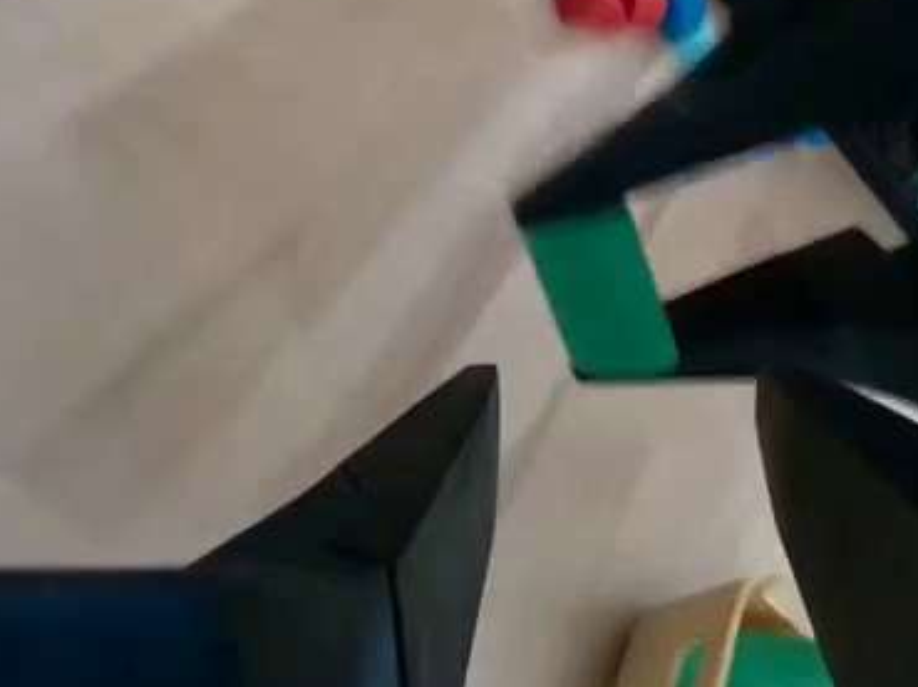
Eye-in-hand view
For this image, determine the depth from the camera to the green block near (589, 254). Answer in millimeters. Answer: about 152 millimeters
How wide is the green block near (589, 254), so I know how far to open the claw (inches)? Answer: about 0.8 inches
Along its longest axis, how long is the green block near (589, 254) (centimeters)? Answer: about 3.3 centimeters
